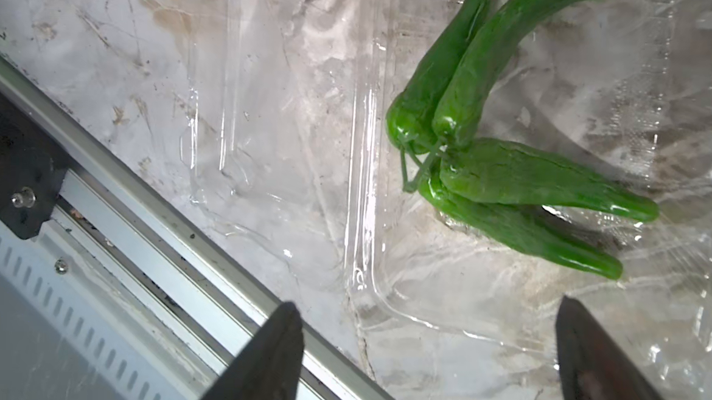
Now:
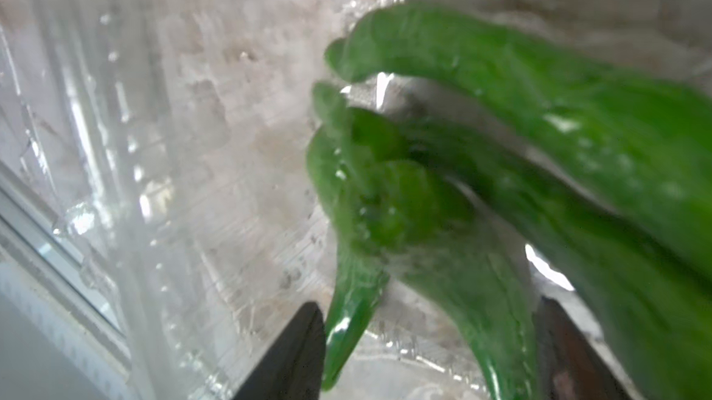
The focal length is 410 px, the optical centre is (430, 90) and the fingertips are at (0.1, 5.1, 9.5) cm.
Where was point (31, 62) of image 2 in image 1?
[199, 62]
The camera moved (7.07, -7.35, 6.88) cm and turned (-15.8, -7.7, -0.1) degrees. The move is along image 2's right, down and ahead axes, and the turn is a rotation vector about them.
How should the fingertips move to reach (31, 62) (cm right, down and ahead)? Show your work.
In image 1: (199, 62)
Lens distortion: small
With the camera's turn undone = (199, 62) rotated by (15.8, 7.7, 0.1) degrees = (257, -52)
Parallax in x = 257 − 31 = 226 px
Pixels from centre = 257 − 430 = -173 px
Depth = (focal length × move right − pixels from centre × move ahead) / parallax = (410 × 7.07 − (-173) × 6.88) / 226 = (2898.7 − (-1190.24)) / 226 = 4088.94 / 226 = 18.1 cm
Right of the camera = (x − centre x) × depth / focal length = (31 − 430) × 18.1 / 410 = -17.6 cm
Down from the camera = (y − centre y) × depth / focal length = (62 − 90) × 18.1 / 410 = -1.2 cm
From the fingertips = (right, down, depth) − fingertips = (-17.6, -1.2, 18.1) − (0.1, 5.1, 9.5) = (-17.7, -6.3, 8.6) cm
Between the fingers? no
